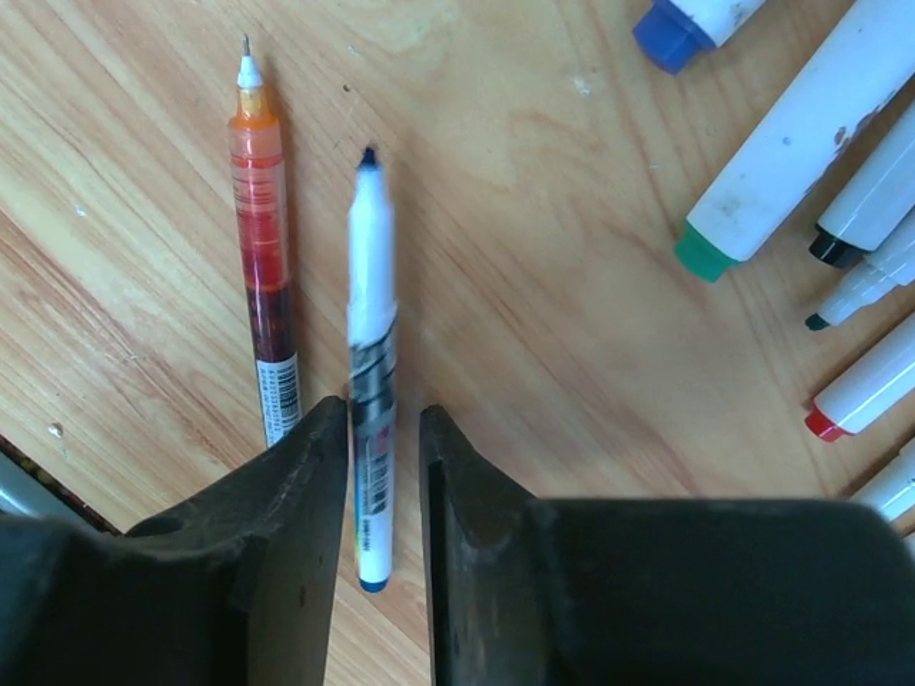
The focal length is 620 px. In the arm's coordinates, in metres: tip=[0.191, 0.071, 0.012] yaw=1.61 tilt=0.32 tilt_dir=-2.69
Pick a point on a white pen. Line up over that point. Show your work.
White pen: pixel (372, 213)
Going straight down, the gripper lands at: (381, 413)
Error right in the picture: about 0.001 m
Error up in the picture: about 0.054 m
Picture right, in the arm's axes = (cos(yaw), sin(yaw)) = (cos(1.61), sin(1.61)) = (-0.039, 0.999)
Picture up, in the arm's axes = (-sin(yaw), cos(yaw)) = (-0.999, -0.039)
Move = error right * picture right + error up * picture up = 0.001 * (-0.039, 0.999) + 0.054 * (-0.999, -0.039) = (-0.054, -0.001) m
Goal = tip + move = (0.191, 0.071) + (-0.054, -0.001) = (0.137, 0.070) m
Length of the move = sqrt((-0.054)^2 + (-0.001)^2) = 0.054 m
Lined up already (within 0.02 m)? 0.054 >= 0.02, so no
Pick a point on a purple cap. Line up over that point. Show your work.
Purple cap: pixel (671, 36)
Going straight down, the gripper lands at: (381, 413)
Error right in the picture: about 0.047 m
Error up in the picture: about 0.084 m
Picture right, in the arm's axes = (cos(yaw), sin(yaw)) = (cos(1.61), sin(1.61)) = (-0.039, 0.999)
Picture up, in the arm's axes = (-sin(yaw), cos(yaw)) = (-0.999, -0.039)
Move = error right * picture right + error up * picture up = 0.047 * (-0.039, 0.999) + 0.084 * (-0.999, -0.039) = (-0.086, 0.044) m
Goal = tip + move = (0.191, 0.071) + (-0.086, 0.044) = (0.105, 0.115) m
Length of the move = sqrt((-0.086)^2 + 0.044^2) = 0.097 m
Lined up already (within 0.02 m)? 0.097 >= 0.02, so no
